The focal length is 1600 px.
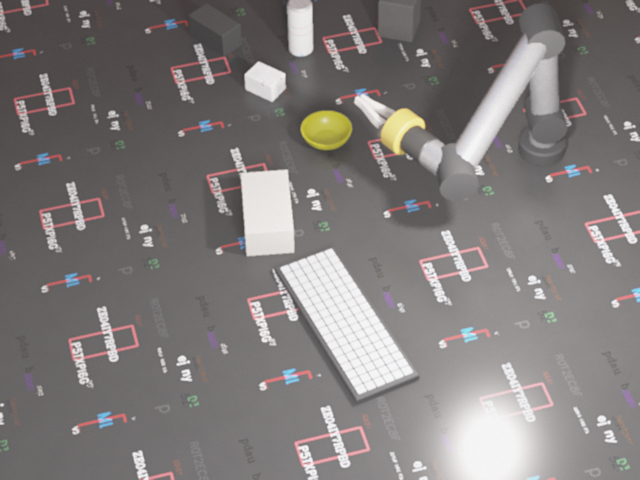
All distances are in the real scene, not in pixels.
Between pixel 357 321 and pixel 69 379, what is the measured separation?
0.549 meters

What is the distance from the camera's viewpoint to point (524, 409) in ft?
9.508

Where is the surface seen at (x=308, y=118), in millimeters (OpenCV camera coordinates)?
(-24, -256, 3373)

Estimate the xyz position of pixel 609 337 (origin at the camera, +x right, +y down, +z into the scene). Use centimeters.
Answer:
(54.5, 18.3, 300.7)

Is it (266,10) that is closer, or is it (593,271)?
(593,271)

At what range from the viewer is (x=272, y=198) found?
3.170 m

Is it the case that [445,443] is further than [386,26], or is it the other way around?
[386,26]

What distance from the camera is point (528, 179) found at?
3.288m

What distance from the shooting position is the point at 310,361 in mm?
2979

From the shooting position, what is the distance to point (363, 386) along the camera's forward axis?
291.7 cm

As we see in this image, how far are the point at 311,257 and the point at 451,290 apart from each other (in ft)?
0.922

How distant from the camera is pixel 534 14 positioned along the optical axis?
3.083 meters

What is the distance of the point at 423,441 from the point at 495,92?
687mm

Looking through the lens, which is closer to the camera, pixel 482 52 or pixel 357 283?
pixel 357 283

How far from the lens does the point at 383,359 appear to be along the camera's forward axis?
2.958 m

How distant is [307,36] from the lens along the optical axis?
351.3cm

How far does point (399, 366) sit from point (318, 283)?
0.828ft
